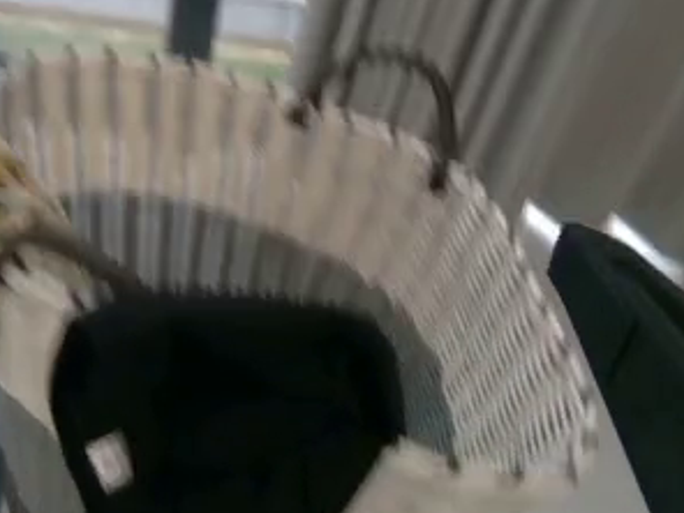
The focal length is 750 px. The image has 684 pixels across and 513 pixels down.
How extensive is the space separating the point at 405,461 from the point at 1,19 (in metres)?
1.09

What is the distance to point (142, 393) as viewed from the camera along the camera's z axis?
1.008 feet

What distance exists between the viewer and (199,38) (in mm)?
1246

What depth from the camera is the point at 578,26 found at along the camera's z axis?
1.16 m

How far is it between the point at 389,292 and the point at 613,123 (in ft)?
2.48

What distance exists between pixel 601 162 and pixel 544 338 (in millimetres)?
847

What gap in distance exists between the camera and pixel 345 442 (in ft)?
1.29

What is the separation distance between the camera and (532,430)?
51.3cm

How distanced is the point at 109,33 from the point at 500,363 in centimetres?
97.7

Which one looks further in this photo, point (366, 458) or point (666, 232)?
point (666, 232)

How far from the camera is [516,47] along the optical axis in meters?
1.14

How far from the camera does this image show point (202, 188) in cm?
67.3

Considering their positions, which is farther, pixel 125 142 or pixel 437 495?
pixel 125 142

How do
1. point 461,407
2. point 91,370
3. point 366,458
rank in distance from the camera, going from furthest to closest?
point 461,407 > point 366,458 > point 91,370

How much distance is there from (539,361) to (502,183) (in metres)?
0.77

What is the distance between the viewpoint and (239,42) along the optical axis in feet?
4.23

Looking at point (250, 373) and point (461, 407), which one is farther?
point (461, 407)

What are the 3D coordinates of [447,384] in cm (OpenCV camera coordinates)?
(7.9, 10.0, 59.9)

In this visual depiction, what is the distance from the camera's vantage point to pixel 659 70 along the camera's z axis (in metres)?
1.23

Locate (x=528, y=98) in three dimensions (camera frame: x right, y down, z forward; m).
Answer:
(0.275, -0.239, 1.196)

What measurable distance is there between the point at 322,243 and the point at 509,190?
0.68 m

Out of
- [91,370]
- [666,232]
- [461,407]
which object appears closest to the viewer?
[91,370]

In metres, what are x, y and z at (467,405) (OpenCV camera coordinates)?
(0.091, 0.111, 0.578)
